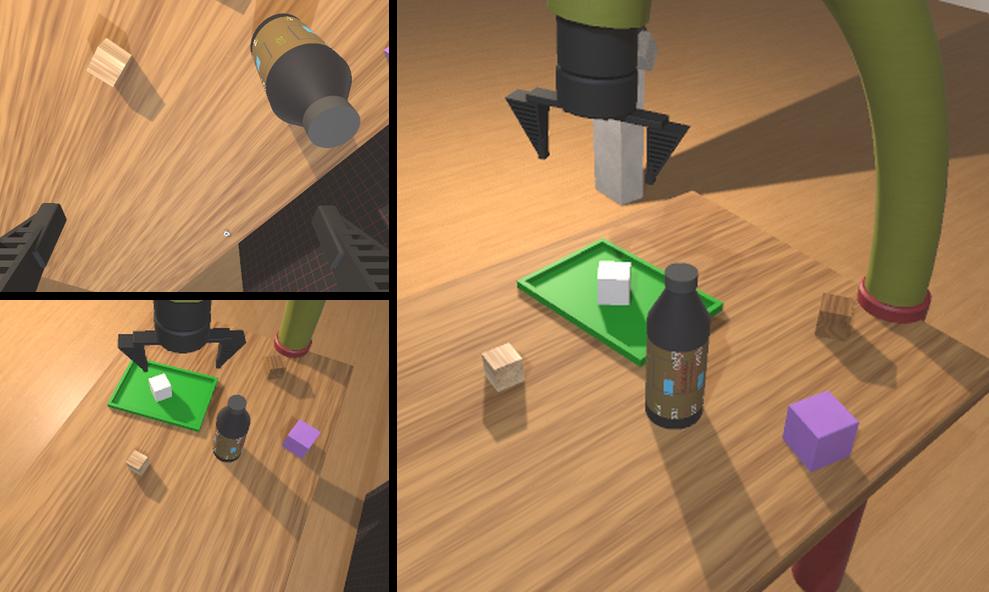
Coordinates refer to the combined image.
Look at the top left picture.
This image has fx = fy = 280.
Say the depth of the cube at column 108, row 62. Report lengths in cm.
Somewhere near 29.2 cm.
Work out how far the bottle at column 305, row 80 is from the camera's viewpoint. Report lengths in cm.
Looks like 18.6 cm.
How far is the point at column 210, row 22 from me, looking through this camera (cm)?
The camera is 29.6 cm from the point at column 210, row 22.
40 cm: is the point at column 323, row 104 farther than that from the camera?
no
